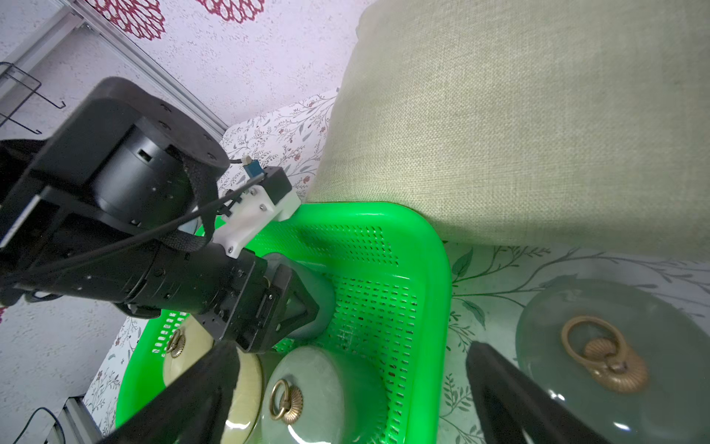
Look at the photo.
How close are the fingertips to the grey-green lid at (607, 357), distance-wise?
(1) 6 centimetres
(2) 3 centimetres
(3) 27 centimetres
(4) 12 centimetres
(4) 12 centimetres
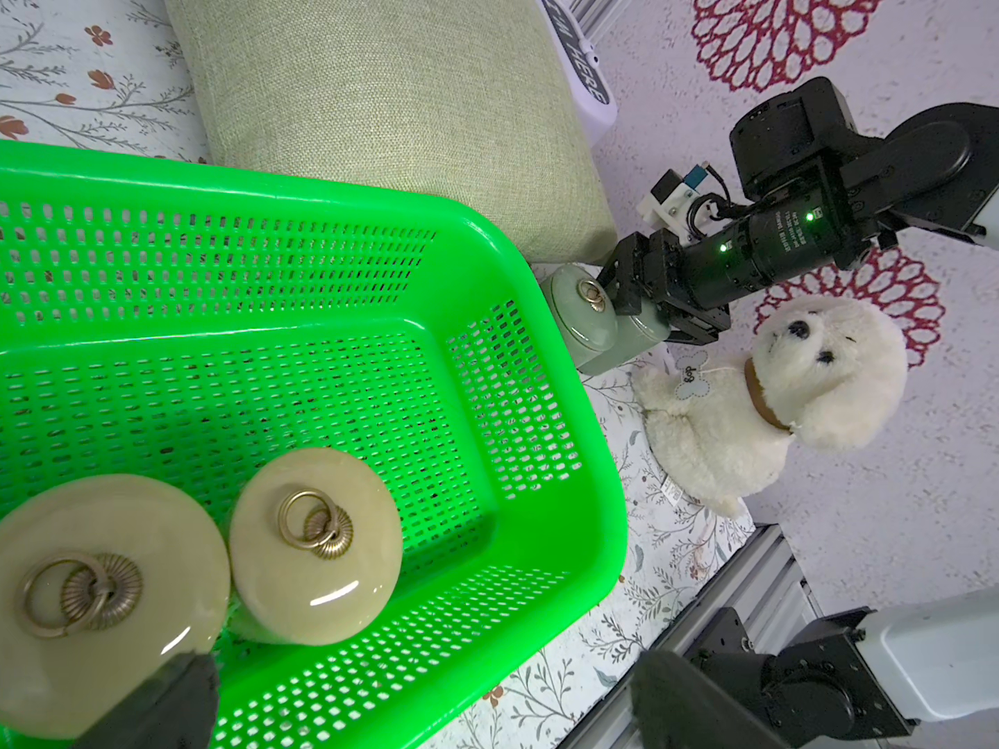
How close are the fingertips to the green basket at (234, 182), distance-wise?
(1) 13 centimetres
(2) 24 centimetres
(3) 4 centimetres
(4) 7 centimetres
(2) 24 centimetres
